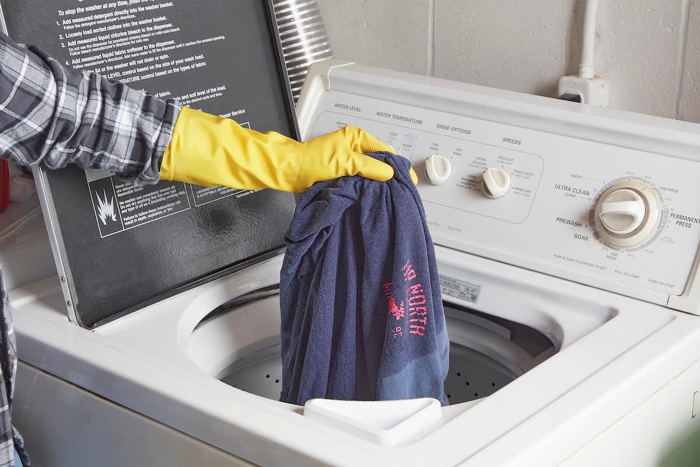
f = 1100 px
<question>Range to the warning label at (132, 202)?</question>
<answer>124 cm</answer>
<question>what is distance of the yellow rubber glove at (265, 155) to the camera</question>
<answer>121 cm</answer>
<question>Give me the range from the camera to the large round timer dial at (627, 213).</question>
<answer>115 cm</answer>
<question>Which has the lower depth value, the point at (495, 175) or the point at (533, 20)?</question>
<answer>The point at (495, 175)</answer>
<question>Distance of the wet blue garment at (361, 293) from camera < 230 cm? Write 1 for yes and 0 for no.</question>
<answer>1</answer>
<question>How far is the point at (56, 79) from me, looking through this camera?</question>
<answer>111 cm</answer>
